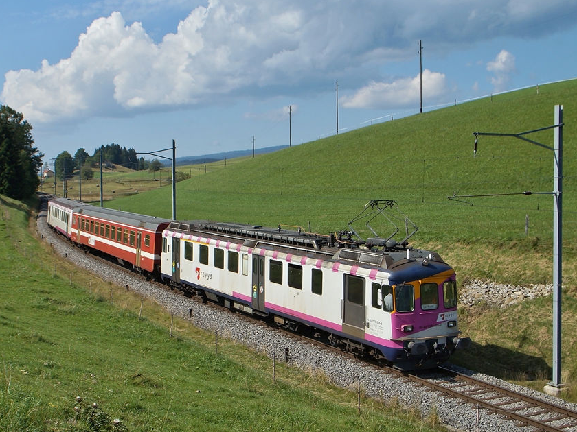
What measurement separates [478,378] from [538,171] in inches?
1191

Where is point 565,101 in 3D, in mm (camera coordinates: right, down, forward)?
(27869, -11497, 54328)

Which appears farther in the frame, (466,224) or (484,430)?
(466,224)

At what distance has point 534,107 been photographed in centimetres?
5804

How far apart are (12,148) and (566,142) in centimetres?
6635

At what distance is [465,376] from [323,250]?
5405 millimetres

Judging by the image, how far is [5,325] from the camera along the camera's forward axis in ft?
45.4

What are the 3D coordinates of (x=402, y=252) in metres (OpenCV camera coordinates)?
(3.32, 1.06, 15.29)

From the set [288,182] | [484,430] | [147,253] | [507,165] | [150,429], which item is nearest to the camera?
[150,429]

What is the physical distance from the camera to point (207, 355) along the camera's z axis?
14677 millimetres

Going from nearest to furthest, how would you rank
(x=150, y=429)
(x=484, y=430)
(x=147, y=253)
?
(x=150, y=429)
(x=484, y=430)
(x=147, y=253)

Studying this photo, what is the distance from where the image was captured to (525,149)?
149ft

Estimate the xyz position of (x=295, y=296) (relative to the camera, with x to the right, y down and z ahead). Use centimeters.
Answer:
(20, 268, 1706)

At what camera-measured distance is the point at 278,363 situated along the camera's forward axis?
50.9 feet

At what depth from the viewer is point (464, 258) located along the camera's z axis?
22.9m

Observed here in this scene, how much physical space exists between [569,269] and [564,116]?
116 ft

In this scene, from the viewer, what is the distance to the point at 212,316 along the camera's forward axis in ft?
67.4

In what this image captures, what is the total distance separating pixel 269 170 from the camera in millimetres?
72624

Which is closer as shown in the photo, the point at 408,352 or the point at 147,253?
the point at 408,352

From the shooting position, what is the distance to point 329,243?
17.0m

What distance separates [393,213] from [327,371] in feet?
67.9

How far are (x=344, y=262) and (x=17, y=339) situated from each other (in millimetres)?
8997

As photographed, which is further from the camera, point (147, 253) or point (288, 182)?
point (288, 182)
